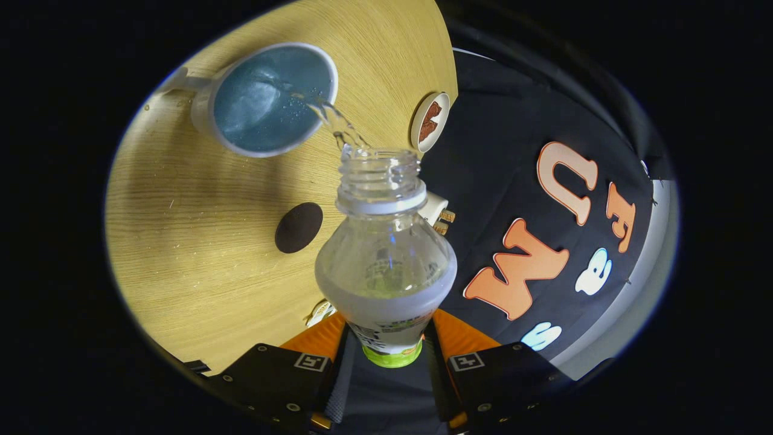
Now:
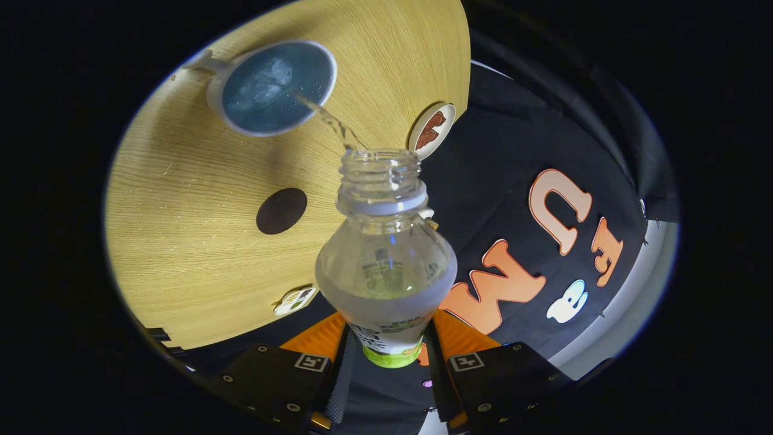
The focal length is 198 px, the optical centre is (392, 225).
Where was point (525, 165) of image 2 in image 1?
[526, 141]
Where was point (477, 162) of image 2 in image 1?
[479, 145]
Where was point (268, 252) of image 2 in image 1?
[292, 271]
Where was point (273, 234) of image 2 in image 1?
[294, 252]
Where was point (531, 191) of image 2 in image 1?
[538, 166]
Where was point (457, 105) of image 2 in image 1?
[449, 93]
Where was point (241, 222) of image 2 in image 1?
[261, 246]
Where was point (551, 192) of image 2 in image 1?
[557, 164]
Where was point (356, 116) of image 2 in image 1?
[355, 118]
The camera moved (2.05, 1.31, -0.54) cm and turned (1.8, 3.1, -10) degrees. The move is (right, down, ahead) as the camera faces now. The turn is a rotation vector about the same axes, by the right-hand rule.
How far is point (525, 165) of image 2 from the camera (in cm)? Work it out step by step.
In image 1: (526, 141)
Lens distortion: too large to triangulate
Depth ≈ 58.7 cm
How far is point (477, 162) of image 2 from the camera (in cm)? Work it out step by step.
In image 1: (479, 145)
Lens distortion: too large to triangulate
Depth ≈ 63.2 cm
